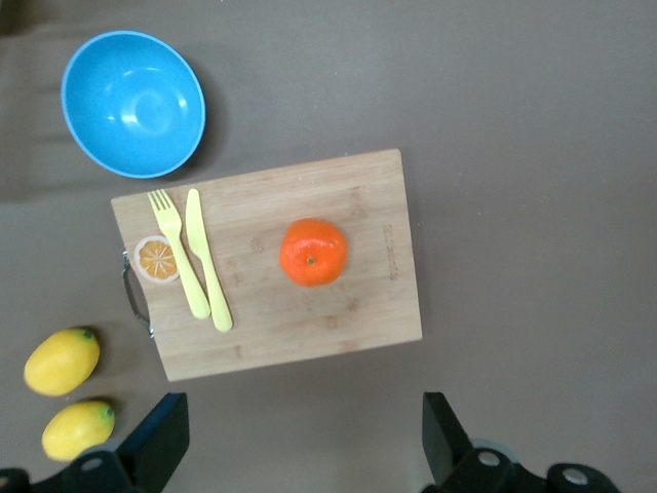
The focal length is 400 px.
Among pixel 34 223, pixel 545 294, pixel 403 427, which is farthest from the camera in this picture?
pixel 403 427

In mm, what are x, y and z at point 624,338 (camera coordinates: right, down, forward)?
(396, 118, 532)

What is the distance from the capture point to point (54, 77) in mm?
420

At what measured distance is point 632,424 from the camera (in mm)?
568

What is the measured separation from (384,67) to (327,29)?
2.84 inches

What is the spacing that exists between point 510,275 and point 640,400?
0.281 meters

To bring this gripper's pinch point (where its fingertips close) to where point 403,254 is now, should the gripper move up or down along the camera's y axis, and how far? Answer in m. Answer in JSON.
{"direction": "up", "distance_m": 0.058}

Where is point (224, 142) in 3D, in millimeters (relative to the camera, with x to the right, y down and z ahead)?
(-121, -122, 445)

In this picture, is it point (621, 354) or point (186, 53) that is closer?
point (186, 53)

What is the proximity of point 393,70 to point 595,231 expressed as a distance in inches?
12.60

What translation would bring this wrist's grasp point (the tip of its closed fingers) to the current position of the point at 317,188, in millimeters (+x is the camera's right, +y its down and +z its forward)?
(-6, -133, 286)

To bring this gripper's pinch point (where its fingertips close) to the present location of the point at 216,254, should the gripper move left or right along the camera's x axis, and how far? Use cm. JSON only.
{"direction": "left", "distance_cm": 12.4}

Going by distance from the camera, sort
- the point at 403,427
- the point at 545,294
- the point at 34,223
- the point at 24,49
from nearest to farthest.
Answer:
the point at 24,49
the point at 34,223
the point at 545,294
the point at 403,427

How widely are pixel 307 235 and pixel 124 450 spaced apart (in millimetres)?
309

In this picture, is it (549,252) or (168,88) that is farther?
(549,252)

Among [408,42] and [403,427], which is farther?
[403,427]

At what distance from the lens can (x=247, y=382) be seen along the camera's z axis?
522 millimetres

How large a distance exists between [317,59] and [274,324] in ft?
1.013

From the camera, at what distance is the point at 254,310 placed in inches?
19.04

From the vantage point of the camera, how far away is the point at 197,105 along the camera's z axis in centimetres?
39.9

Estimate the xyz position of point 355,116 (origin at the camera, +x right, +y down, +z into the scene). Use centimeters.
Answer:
(2.7, -15.1, 44.6)

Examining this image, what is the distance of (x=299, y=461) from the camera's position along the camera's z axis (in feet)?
1.825

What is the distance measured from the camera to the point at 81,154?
44.1cm

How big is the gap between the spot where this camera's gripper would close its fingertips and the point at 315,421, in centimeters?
41.4

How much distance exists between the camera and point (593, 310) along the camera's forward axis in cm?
52.0

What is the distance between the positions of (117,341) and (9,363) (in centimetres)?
13.9

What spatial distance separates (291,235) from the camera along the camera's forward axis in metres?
0.418
